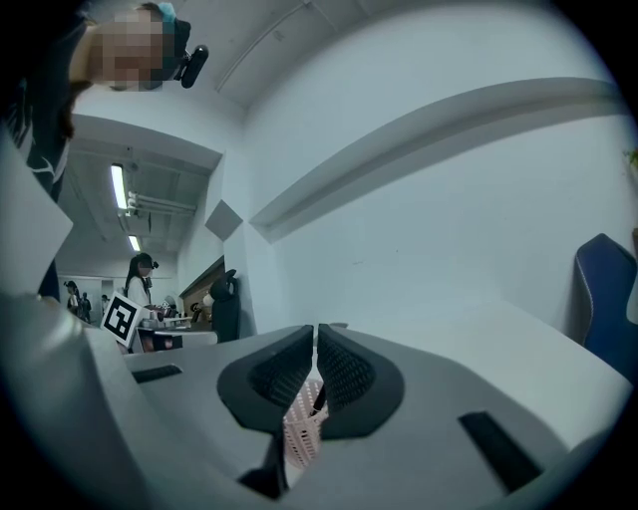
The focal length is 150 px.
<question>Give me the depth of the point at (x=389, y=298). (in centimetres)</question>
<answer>Maybe 58.2 centimetres.</answer>
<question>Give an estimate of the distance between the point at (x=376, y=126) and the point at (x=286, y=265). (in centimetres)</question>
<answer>About 87.3 centimetres.</answer>
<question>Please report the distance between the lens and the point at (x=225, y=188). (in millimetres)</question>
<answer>It's 905 millimetres away.</answer>
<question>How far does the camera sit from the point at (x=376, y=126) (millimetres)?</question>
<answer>Somewhere near 470 millimetres.</answer>
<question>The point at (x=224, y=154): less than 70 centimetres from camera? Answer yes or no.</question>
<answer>No.</answer>
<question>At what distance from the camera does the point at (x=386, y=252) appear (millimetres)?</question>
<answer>About 603 millimetres.</answer>
